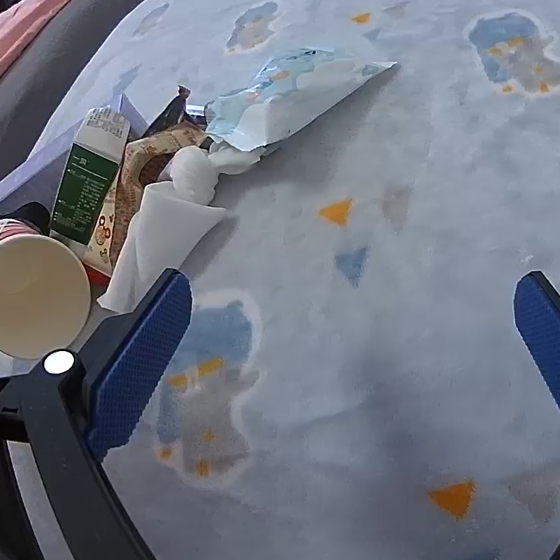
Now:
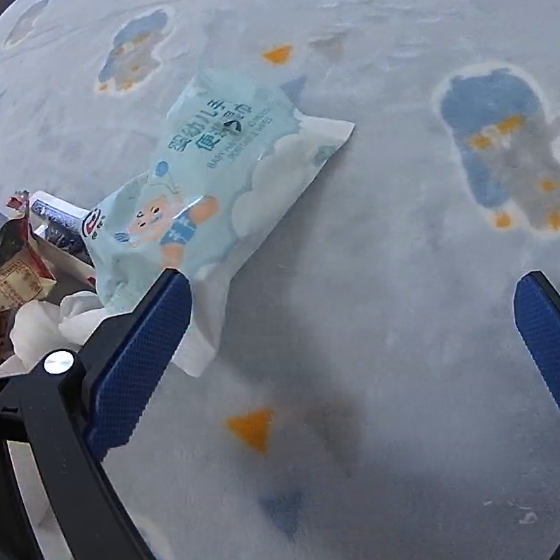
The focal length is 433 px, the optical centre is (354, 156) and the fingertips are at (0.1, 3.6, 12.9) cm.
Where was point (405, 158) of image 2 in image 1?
[444, 62]
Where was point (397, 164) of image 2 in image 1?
[438, 65]
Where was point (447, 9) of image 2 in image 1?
out of view
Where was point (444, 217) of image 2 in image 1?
[468, 88]
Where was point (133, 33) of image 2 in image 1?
[251, 17]
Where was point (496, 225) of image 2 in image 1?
[502, 91]
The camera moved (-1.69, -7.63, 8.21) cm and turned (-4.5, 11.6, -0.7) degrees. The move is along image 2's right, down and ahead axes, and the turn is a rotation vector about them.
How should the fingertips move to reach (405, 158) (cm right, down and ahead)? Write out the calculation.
In image 1: (444, 62)
Lens distortion: small
Without the rotation = (444, 62) rotated by (4.5, -11.6, 0.7) degrees = (357, 29)
Shift in y = 29 − 158 = -129 px
Pixels from centre = 29 − 156 = -127 px
Depth = (focal length × move down − pixels from centre × move ahead) / shift = (433 × (-7.63) − (-127) × 8.21) / (-129) = (-3303.79 − (-1042.67)) / (-129) = -2261.12 / (-129) = 17.5 cm
Right of the camera = (x − centre x) × depth / focal length = (405 − 354) × 17.5 / 433 = 2.1 cm
Down from the camera = (y − centre y) × depth / focal length = (158 − 156) × 17.5 / 433 = 0.1 cm
From the fingertips = (right, down, depth) − fingertips = (2.1, 0.1, 17.5) − (0.1, 3.6, 12.9) = (2.0, -3.5, 4.6) cm
Would closing now pinch that exact spot? no
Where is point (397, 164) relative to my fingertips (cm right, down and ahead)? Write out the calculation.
In image 1: (438, 65)
Lens distortion: small
Without the rotation = (438, 65) rotated by (4.5, -11.6, 0.7) degrees = (351, 31)
Shift in y = 31 − 164 = -133 px
Pixels from centre = 31 − 156 = -125 px
Depth = (focal length × move down − pixels from centre × move ahead) / shift = (433 × (-7.63) − (-125) × 8.21) / (-133) = (-3303.79 − (-1026.25)) / (-133) = -2277.54 / (-133) = 17.1 cm
Right of the camera = (x − centre x) × depth / focal length = (397 − 354) × 17.1 / 433 = 1.7 cm
Down from the camera = (y − centre y) × depth / focal length = (164 − 156) × 17.1 / 433 = 0.3 cm
From the fingertips = (right, down, depth) − fingertips = (1.7, 0.3, 17.1) − (0.1, 3.6, 12.9) = (1.6, -3.3, 4.2) cm
Would closing now pinch that exact spot? no
